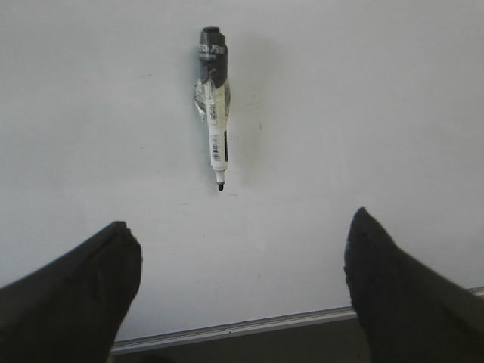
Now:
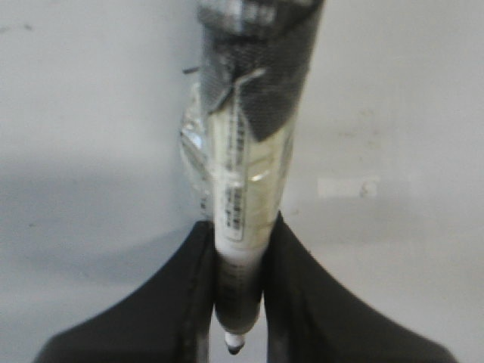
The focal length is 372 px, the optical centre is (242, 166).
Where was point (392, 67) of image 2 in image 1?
[257, 81]
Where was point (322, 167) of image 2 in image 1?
[243, 117]
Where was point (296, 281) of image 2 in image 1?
on the gripper
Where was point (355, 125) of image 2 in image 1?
[251, 100]
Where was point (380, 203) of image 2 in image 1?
[267, 131]
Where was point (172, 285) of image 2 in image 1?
on the gripper
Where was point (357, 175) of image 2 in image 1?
[256, 120]
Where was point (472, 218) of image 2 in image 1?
[304, 136]
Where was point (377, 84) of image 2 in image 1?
[254, 86]
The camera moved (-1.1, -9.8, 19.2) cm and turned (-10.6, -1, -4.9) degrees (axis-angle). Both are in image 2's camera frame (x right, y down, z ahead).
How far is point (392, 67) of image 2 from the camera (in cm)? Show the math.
Same point in image 1: (257, 81)
Lens distortion: small
Corrected for the turn = (257, 81) rotated by (10.6, 1, 4.9) degrees = (275, 6)
Disparity in x = 275 − 392 = -117 px
Pixels from centre = 275 − 242 = 33 px
Depth = (focal length × move right − pixels from centre × move ahead) ÷ disparity = (372 × (-1.1) − 33 × 19.2) ÷ (-117) = (-409.2 − 633.6) ÷ (-117) = -1042.8 ÷ (-117) = 8.9 cm
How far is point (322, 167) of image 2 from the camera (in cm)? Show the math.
Same point in image 1: (243, 117)
Lens distortion: small
Corrected for the turn = (243, 117) rotated by (10.6, 1, 4.9) degrees = (257, 45)
Disparity in y = 45 − 167 = -122 px
Pixels from centre = 45 − 166 = -121 px
Depth = (focal length × move down − pixels from centre × move ahead) ÷ disparity = (372 × (-9.8) − (-121) × 19.2) ÷ (-122) = (-3645.6 − (-2323.2)) ÷ (-122) = -1322.4 ÷ (-122) = 10.8 cm
